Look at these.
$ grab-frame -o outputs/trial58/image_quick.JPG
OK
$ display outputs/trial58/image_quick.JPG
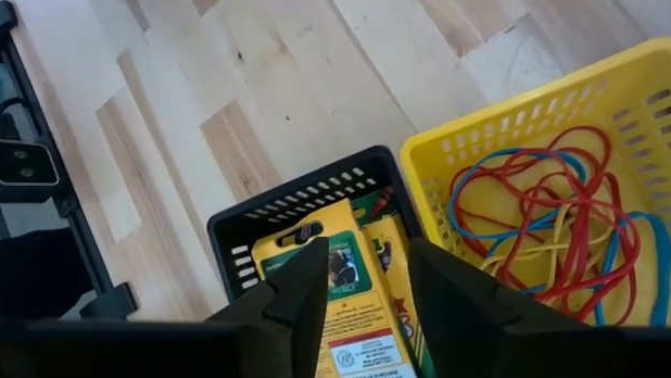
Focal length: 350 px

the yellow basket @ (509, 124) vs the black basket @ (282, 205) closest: The yellow basket.
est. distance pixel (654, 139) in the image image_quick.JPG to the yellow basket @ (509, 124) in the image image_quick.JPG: 0.061 metres.
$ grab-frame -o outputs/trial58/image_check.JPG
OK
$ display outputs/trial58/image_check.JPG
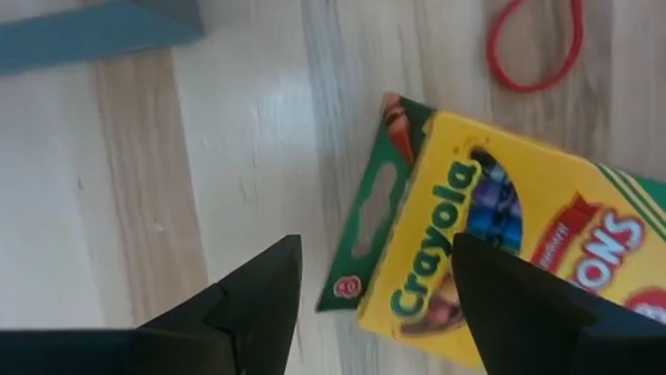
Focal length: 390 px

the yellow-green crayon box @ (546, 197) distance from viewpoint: 0.104 metres.
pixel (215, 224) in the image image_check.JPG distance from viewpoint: 0.131 metres.
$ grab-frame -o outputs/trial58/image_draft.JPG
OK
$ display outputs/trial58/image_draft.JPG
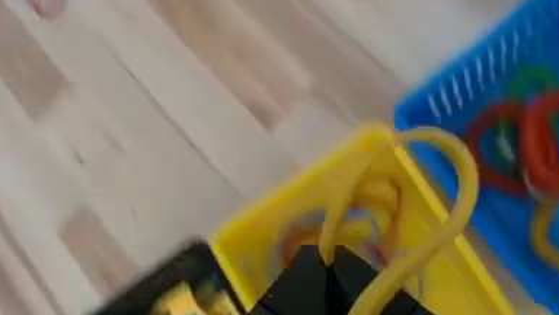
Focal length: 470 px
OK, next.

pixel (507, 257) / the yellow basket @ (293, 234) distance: 0.125 metres.
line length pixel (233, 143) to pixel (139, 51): 0.102 metres.
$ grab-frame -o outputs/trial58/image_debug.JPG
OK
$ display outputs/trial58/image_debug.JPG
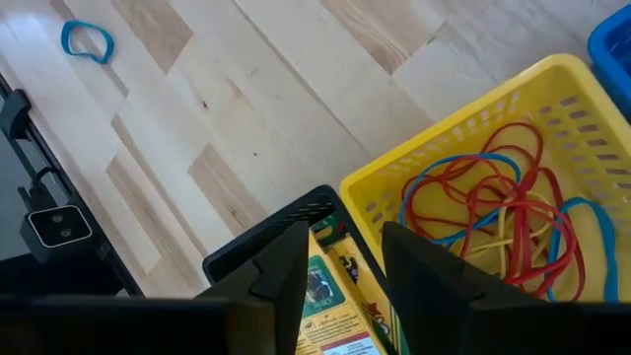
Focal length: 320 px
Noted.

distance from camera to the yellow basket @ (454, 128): 0.148 metres.
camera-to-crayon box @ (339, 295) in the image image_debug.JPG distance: 0.194 metres.
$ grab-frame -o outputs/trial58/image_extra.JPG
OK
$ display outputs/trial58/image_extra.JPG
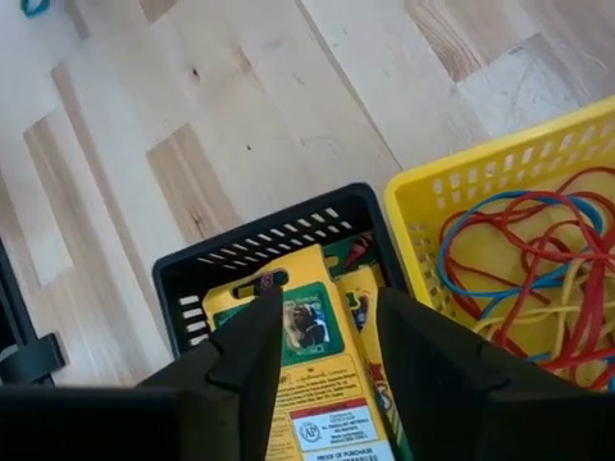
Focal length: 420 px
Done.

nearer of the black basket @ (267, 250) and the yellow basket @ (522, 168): The yellow basket.
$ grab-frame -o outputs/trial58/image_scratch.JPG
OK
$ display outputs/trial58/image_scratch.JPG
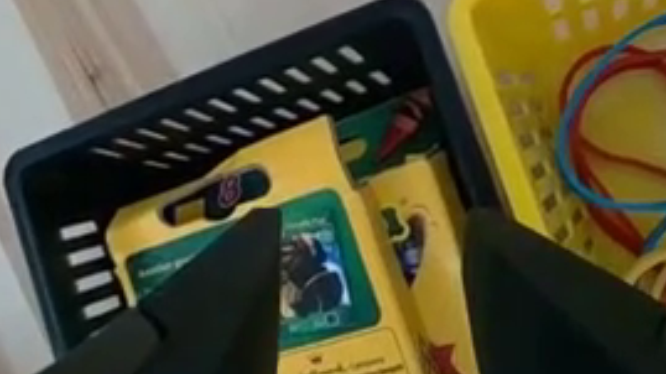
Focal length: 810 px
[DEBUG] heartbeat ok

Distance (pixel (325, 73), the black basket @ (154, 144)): 0.048 metres.
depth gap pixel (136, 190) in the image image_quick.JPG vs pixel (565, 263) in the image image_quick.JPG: 0.114 metres.
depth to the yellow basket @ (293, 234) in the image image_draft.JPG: 0.291 metres.
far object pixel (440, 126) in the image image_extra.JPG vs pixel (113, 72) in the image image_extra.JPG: Pixel (113, 72) in the image image_extra.JPG.
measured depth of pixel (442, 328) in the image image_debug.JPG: 0.066 metres.
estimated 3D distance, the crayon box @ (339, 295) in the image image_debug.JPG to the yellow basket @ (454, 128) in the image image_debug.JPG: 0.116 metres.
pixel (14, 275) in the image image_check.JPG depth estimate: 0.147 metres.
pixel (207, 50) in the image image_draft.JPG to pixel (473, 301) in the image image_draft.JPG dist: 0.231 metres.
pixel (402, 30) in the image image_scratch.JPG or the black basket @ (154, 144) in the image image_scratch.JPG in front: Pixel (402, 30) in the image image_scratch.JPG.
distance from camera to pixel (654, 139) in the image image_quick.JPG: 0.156 metres.
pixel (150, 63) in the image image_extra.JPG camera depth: 0.271 metres.
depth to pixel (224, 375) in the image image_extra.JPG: 0.061 metres.
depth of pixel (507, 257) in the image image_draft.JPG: 0.208 metres.
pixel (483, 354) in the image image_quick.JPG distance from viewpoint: 0.062 metres.
